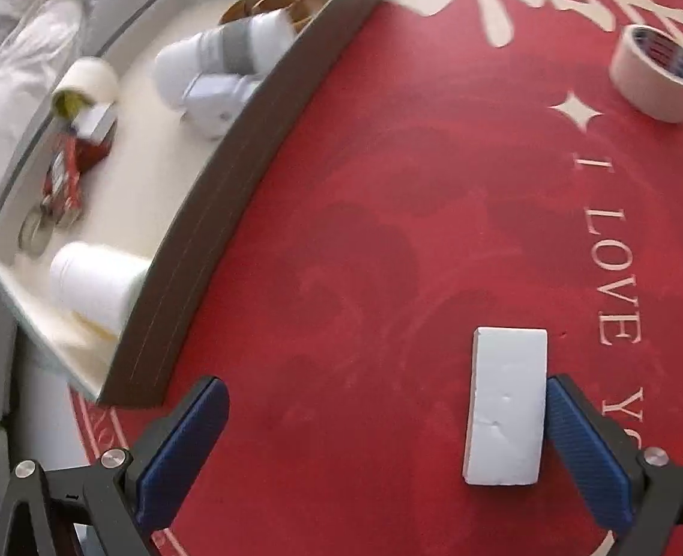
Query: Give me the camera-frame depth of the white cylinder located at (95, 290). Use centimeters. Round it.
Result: About 11 centimeters
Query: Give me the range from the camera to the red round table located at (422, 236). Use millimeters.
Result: About 133 millimeters
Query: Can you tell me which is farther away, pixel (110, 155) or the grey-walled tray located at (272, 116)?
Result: Pixel (110, 155)
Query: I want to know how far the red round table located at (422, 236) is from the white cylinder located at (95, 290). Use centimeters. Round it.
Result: About 12 centimeters
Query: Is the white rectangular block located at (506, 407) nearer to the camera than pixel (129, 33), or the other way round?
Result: The white rectangular block located at (506, 407)
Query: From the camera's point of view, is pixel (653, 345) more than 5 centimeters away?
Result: Yes
